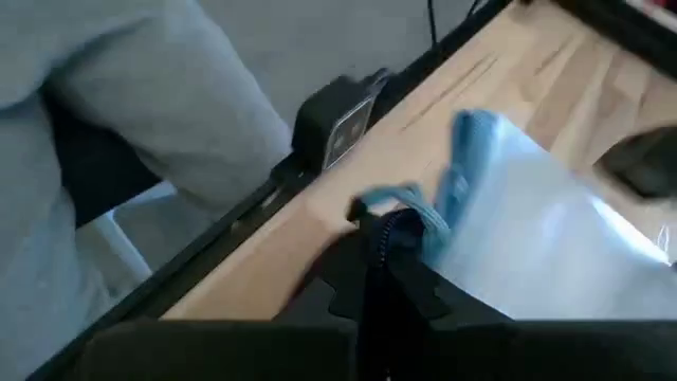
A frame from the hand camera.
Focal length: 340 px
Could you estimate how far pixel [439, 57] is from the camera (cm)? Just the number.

33.0

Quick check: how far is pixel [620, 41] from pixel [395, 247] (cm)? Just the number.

53.3

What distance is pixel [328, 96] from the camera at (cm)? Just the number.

19.9

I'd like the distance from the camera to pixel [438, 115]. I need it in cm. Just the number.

29.1

